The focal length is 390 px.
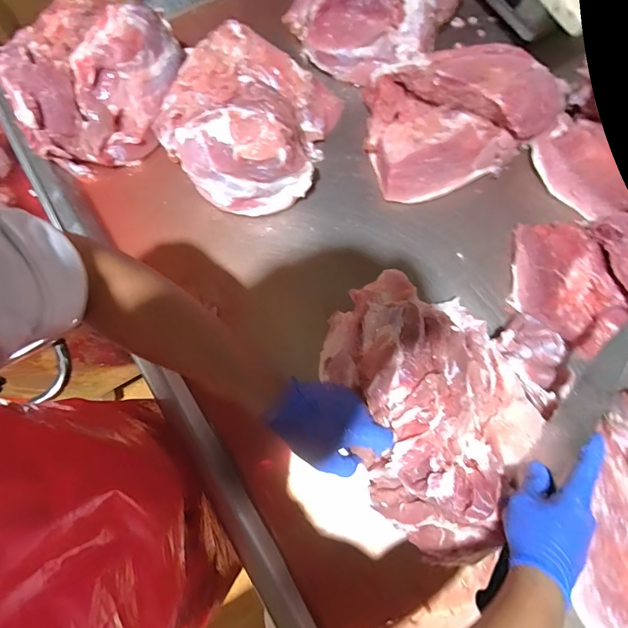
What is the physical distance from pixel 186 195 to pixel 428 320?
0.403m

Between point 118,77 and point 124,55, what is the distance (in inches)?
1.15

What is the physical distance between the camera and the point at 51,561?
0.647ft

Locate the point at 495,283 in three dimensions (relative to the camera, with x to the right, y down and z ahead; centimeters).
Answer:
(27.5, -4.7, 58.7)

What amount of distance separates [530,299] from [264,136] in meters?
0.421

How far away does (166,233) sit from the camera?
1.913 ft

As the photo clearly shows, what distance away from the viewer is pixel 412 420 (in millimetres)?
429

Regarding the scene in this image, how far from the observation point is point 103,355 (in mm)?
849

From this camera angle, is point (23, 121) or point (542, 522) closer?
point (542, 522)

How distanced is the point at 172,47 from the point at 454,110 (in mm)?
424

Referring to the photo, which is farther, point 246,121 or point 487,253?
point 487,253

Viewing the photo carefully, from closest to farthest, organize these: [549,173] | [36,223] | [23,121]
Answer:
[36,223] < [23,121] < [549,173]

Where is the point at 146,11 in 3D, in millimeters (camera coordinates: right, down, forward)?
(-238, -428, 548)

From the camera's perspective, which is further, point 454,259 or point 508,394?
point 454,259

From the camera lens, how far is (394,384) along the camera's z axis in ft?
1.410

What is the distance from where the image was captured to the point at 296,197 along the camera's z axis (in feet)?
1.848

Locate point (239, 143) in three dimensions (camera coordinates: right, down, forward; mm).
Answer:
(-91, -209, 476)

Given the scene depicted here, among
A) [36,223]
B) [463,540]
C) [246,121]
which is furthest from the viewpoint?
[246,121]

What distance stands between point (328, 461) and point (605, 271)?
0.414 meters

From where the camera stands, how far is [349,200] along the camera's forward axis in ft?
1.959

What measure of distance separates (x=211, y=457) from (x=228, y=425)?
4.9 cm

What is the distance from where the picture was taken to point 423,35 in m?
0.593

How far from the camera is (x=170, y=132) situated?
1.781ft
